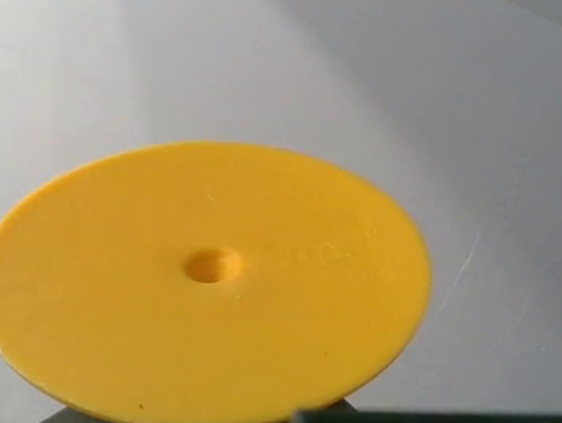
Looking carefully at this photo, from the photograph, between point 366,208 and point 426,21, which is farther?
point 426,21

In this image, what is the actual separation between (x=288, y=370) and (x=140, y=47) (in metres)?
0.651

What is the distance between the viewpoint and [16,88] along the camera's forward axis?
664 mm

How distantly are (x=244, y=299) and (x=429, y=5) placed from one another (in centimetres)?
70.1

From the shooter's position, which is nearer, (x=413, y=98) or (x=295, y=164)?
(x=295, y=164)

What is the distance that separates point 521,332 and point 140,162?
63.7cm

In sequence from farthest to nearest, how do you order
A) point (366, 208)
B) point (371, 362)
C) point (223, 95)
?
1. point (223, 95)
2. point (366, 208)
3. point (371, 362)

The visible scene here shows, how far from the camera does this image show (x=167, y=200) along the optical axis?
0.115 metres

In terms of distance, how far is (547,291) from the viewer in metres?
0.683

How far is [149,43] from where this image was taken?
690 millimetres

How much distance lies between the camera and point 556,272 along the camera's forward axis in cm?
68.8

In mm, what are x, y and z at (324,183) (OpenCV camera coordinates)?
(8, -5, 123)

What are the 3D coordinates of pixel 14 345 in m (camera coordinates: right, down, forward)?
(-0.039, 0.019, 0.086)

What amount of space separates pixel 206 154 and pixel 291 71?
1.944 feet

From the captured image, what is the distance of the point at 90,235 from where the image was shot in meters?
0.106

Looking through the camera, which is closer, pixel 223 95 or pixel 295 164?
pixel 295 164

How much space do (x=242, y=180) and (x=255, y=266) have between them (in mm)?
23

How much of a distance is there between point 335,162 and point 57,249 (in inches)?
23.42

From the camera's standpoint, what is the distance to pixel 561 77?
73.0 centimetres

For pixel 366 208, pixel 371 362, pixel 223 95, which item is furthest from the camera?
pixel 223 95

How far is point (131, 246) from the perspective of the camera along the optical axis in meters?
0.105

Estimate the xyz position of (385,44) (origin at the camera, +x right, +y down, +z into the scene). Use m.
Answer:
(0.117, -0.187, 0.716)

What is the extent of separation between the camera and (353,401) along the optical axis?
642 millimetres
